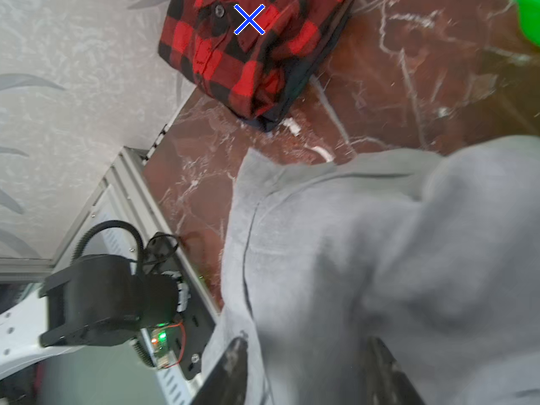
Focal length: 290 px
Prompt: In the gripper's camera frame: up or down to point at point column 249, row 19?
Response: up

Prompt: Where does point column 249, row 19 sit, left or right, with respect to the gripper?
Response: left

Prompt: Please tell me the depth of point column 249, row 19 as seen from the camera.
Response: 35.6 cm

